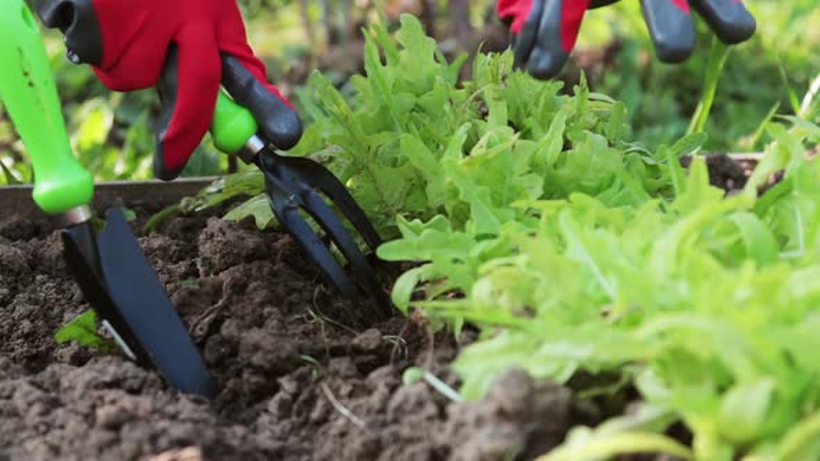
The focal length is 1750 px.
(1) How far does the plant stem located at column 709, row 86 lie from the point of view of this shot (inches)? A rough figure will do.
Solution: It's about 50 in away.
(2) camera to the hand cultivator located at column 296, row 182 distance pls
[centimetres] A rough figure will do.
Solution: About 107 cm.
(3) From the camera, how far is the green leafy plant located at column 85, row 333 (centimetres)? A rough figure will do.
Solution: It's 104 cm away.
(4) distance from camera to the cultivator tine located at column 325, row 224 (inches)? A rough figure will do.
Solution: 42 in or so.
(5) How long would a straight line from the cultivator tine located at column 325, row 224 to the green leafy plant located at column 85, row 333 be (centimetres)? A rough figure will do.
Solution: Somewhere around 16 cm.
